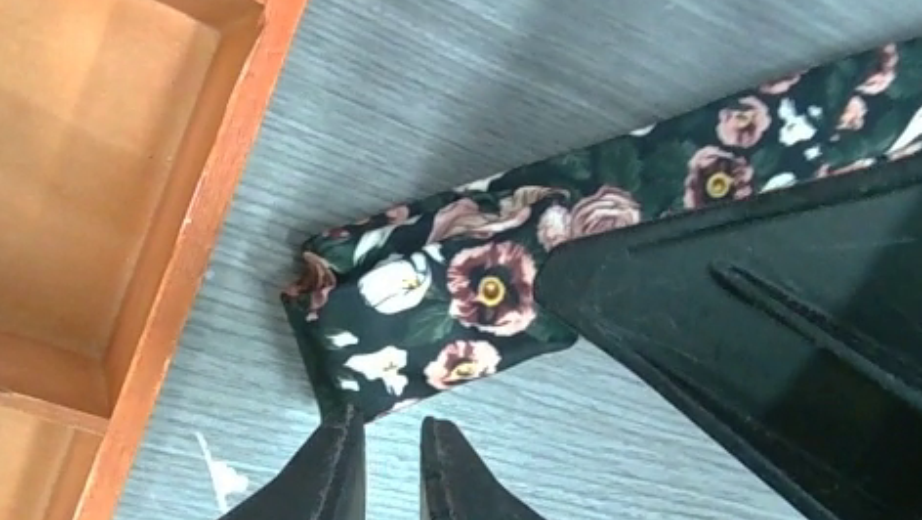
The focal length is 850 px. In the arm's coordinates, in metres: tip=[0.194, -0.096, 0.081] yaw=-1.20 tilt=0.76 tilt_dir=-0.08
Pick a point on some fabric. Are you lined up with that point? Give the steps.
Fabric: pixel (417, 315)
Spot straight below the gripper: (298, 362)
Error right in the image ≈ 0.025 m
Error up in the image ≈ 0.012 m
Image right, in the arm's axes = (cos(yaw), sin(yaw)) = (cos(-1.20), sin(-1.20)) = (0.362, -0.932)
Image up, in the arm's axes = (-sin(yaw), cos(yaw)) = (0.932, 0.362)
Move = error right * image right + error up * image up = 0.025 * (0.362, -0.932) + 0.012 * (0.932, 0.362) = (0.020, -0.019) m
New position = tip + move = (0.194, -0.096) + (0.020, -0.019) = (0.214, -0.115) m
Length of the move = sqrt(0.020^2 + (-0.019)^2) = 0.028 m
Lined up (within 0.02 m)? 0.028 >= 0.02, so no
